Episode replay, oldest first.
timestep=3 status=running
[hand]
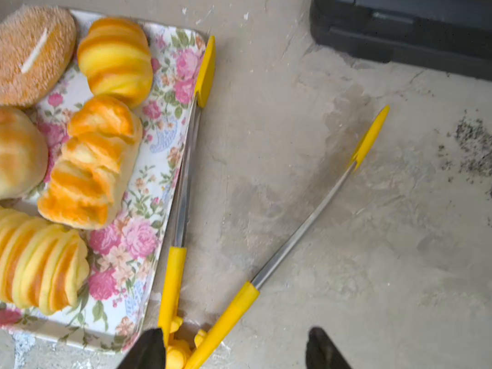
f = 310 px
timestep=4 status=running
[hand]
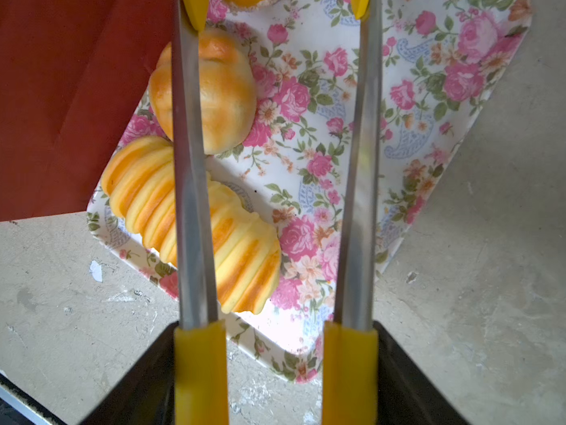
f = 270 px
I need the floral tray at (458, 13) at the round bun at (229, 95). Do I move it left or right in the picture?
left

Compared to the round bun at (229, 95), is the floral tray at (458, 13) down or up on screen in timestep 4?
up

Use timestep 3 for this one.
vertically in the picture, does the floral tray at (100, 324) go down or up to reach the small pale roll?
up

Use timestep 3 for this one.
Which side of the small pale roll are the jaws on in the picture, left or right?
right

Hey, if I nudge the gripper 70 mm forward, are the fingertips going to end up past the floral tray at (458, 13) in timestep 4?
no

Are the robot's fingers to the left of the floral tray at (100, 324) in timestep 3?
no

